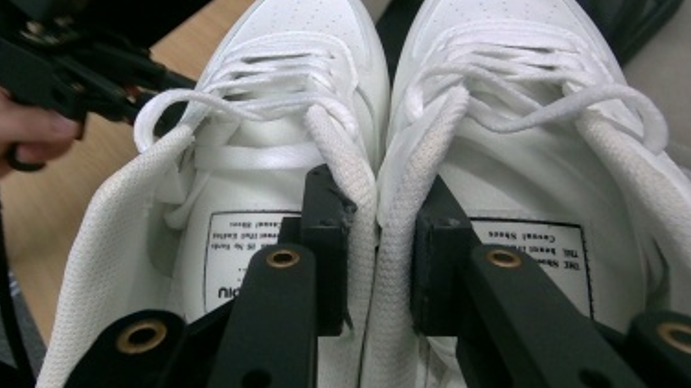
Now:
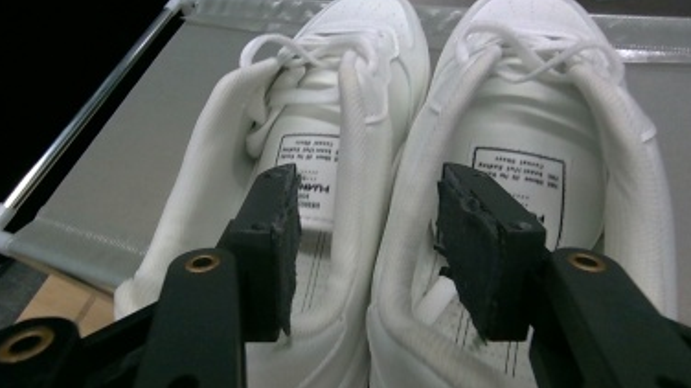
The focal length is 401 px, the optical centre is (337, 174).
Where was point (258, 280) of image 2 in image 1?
on the gripper
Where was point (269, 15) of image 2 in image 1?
out of view
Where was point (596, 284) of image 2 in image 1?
on the gripper
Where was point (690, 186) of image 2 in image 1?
out of view
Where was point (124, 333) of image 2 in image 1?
on the gripper
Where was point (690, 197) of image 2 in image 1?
out of view
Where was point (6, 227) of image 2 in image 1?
out of view
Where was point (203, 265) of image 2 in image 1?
on the gripper
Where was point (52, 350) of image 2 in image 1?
on the gripper
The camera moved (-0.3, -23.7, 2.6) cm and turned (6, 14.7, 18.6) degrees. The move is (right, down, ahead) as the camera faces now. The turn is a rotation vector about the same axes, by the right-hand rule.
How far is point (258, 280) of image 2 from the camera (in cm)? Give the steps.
Match in image 1: it moves with the camera, so can't triangulate
Depth: about 7.6 cm
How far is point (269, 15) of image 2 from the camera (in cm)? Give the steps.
Match in image 1: out of view, so can't triangulate
Depth: about 34.1 cm
